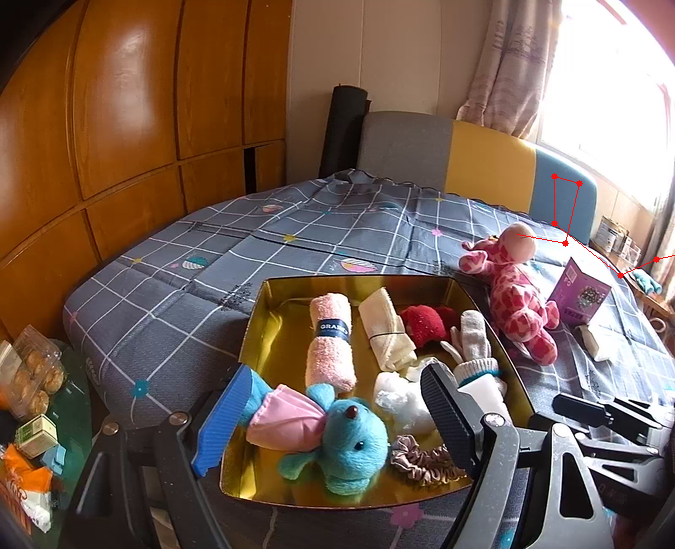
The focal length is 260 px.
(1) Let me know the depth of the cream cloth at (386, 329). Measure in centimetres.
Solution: around 30.2 centimeters
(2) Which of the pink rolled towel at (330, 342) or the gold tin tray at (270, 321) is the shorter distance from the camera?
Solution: the pink rolled towel
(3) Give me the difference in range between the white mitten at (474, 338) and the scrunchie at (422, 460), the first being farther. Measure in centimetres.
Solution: around 7.4 centimeters
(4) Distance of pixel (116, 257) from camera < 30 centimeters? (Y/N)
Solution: N
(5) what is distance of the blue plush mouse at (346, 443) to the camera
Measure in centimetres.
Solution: around 16.3 centimeters
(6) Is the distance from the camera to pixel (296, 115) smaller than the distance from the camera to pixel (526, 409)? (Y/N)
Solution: N
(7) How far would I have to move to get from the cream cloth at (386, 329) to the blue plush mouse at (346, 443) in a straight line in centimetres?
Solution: around 16.2 centimeters
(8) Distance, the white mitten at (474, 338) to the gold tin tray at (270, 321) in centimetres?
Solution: around 26.1 centimeters
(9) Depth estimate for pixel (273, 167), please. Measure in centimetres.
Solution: around 122.6 centimeters
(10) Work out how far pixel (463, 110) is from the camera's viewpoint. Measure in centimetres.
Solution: around 85.9 centimeters
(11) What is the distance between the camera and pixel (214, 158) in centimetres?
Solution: around 85.7 centimeters
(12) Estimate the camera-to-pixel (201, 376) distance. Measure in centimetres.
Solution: around 26.5 centimeters
